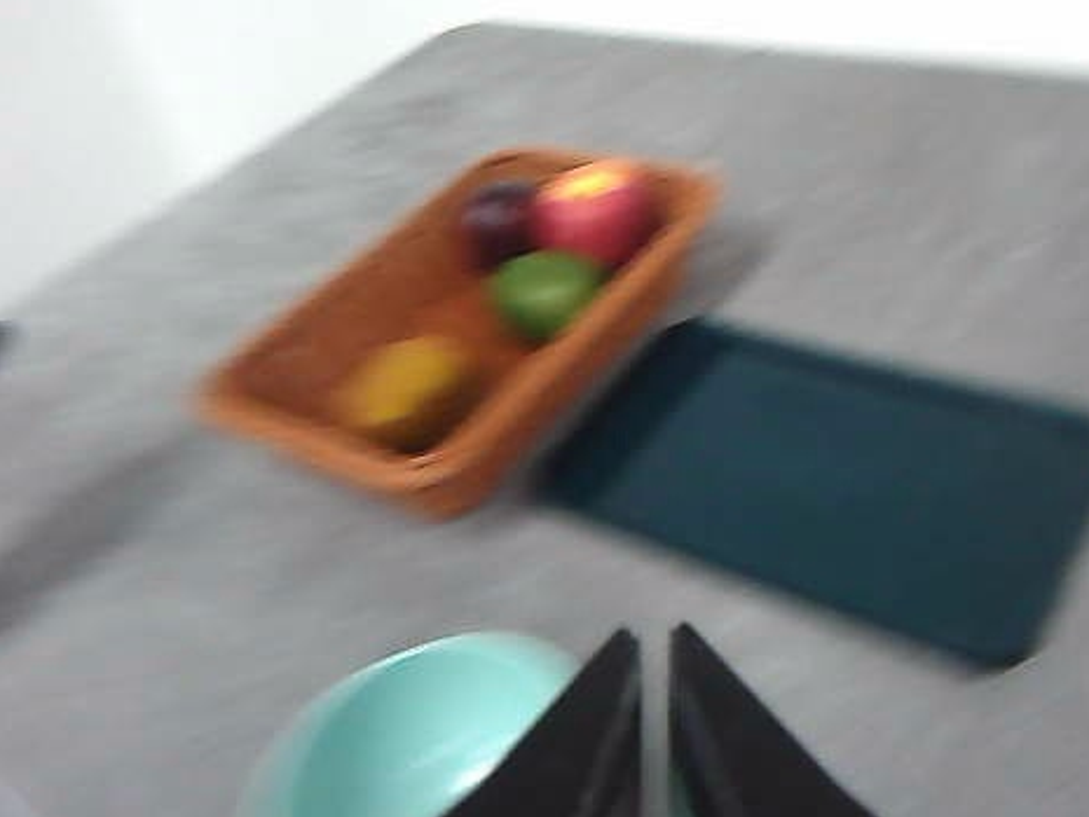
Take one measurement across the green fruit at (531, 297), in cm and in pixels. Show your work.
Physical size ≈ 5.5 cm
Edge pixels: (507, 322), (573, 256)
Apparent size = √((573 − 507)² + (322 − 256)²) = 93 px
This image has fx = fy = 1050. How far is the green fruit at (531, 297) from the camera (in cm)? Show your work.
Depth = focal length × physical size ÷ apparent size = 1050 × 5.5 ÷ 93 = 62.1 cm
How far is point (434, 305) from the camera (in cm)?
69.4
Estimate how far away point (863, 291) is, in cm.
65.1
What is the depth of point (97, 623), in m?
0.550
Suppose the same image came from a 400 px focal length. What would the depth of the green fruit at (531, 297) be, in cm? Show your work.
Depth = focal length × physical size ÷ apparent size = 400 × 5.5 ÷ 93 = 23.7 cm
